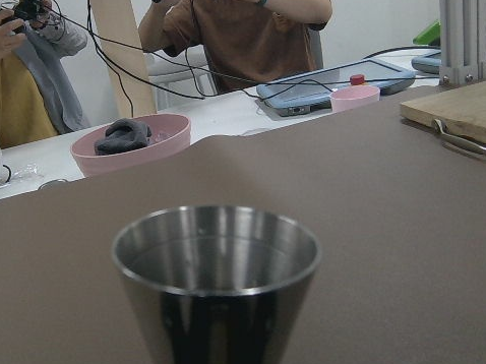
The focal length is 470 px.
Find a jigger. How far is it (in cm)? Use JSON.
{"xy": [218, 276], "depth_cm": 22.1}
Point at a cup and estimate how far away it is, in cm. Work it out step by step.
Location: (355, 96)
Edge pixels: (330, 102), (379, 90)
Span in pixels = √((379 − 330)² + (102 − 90)²) = 50 px
True span ≈ 8.2 cm
Distance from the camera = focal length × true span ÷ span in pixels = 470 × 8.2 ÷ 50 = 77.1 cm
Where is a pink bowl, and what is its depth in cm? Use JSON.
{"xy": [90, 164], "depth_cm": 68.2}
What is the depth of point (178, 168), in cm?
54.8
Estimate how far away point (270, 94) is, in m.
1.066
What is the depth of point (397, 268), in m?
0.300
